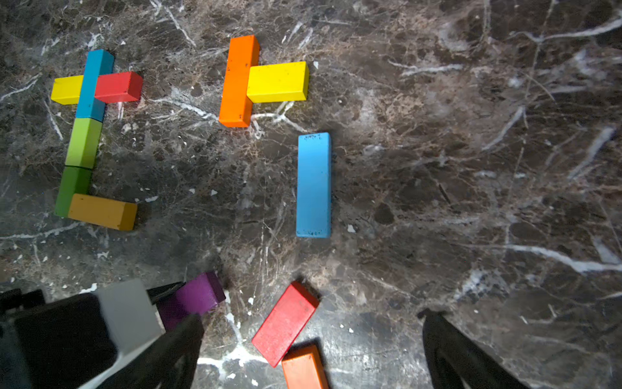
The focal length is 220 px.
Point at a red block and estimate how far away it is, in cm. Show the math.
Position in the image: (294, 308)
Endpoints: (270, 313), (298, 333)
Size in the image = √((298 - 270)² + (333 - 313)²) = 34 px
Real size ≈ 2.9 cm
Depth = focal length × real size / size in the image = 220 × 2.9 / 34 = 18.8 cm
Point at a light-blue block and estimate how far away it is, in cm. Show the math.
Position in the image: (314, 145)
Endpoints: (313, 237), (314, 134)
Size in the image = √((314 - 313)² + (237 - 134)²) = 103 px
Real size ≈ 8.6 cm
Depth = focal length × real size / size in the image = 220 × 8.6 / 103 = 18.4 cm
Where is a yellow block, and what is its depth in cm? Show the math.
Position in the image: (277, 83)
Endpoints: (248, 84), (308, 80)
Size in the image = √((308 - 248)² + (84 - 80)²) = 60 px
Real size ≈ 6.2 cm
Depth = focal length × real size / size in the image = 220 × 6.2 / 60 = 22.7 cm
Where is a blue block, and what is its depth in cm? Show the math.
Position in the image: (100, 60)
Endpoints: (89, 117), (102, 49)
Size in the image = √((102 - 89)² + (117 - 49)²) = 69 px
Real size ≈ 8.9 cm
Depth = focal length × real size / size in the image = 220 × 8.9 / 69 = 28.4 cm
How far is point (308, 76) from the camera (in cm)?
21.7
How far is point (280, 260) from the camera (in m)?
0.207
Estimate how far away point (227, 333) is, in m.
0.212
